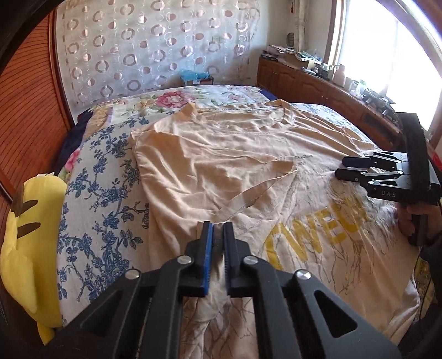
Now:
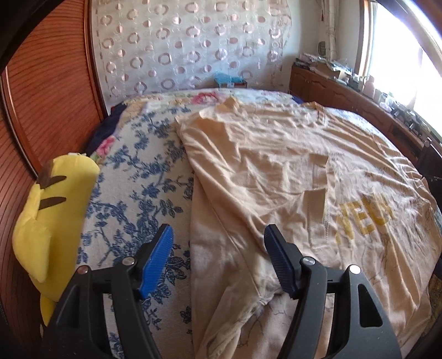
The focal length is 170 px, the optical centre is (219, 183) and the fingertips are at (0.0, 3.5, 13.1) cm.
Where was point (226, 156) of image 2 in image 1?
[180, 175]
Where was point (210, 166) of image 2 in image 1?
[161, 191]
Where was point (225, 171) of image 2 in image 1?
[178, 193]
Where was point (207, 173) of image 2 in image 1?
[157, 199]
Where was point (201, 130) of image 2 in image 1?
[155, 147]
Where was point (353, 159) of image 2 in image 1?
[322, 160]
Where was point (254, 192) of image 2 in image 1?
[211, 215]
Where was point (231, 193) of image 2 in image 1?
[184, 220]
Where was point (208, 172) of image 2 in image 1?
[158, 198]
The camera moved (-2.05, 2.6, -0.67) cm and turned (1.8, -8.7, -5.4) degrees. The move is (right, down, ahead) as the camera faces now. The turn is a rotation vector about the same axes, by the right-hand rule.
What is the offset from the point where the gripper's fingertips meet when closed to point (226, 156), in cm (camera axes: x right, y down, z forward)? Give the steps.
Match in image 1: (180, 175)
Lens distortion: small
With the camera's turn undone = (180, 175) rotated by (-1.8, 8.7, 5.4) degrees = (207, 178)
Shift in y = 178 - 156 = 22 px
Pixels from centre = 178 - 183 = -5 px
Depth = (focal length * move down - pixels from centre * move ahead) / shift = (170 * 2.6 - (-5) * (-0.67)) / 22 = (442 - 3.35) / 22 = 438.65 / 22 = 19.9 cm
Right of the camera = (x - centre x) * depth / focal length = (226 - 219) * 19.9 / 170 = 0.8 cm
Down from the camera = (y - centre y) * depth / focal length = (156 - 183) * 19.9 / 170 = -3.2 cm
Offset = (right, down, depth) - fingertips = (0.8, -3.2, 19.9) - (0.0, 3.5, 13.1) = (0.8, -6.7, 6.8) cm
Between the fingers? no
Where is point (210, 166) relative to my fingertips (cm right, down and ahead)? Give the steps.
Match in image 1: (161, 191)
Lens distortion: small
With the camera's turn undone = (161, 191) rotated by (-1.8, 8.7, 5.4) degrees = (188, 192)
Shift in y = 192 - 166 = 26 px
Pixels from centre = 192 - 183 = 9 px
Depth = (focal length * move down - pixels from centre * move ahead) / shift = (170 * 2.6 - 9 * (-0.67)) / 26 = (442 - (-6.03)) / 26 = 448.03 / 26 = 17.2 cm
Right of the camera = (x - centre x) * depth / focal length = (210 - 219) * 17.2 / 170 = -0.9 cm
Down from the camera = (y - centre y) * depth / focal length = (166 - 183) * 17.2 / 170 = -1.7 cm
Offset = (right, down, depth) - fingertips = (-0.9, -1.7, 17.2) - (0.0, 3.5, 13.1) = (-0.9, -5.2, 4.1) cm
Between the fingers? no
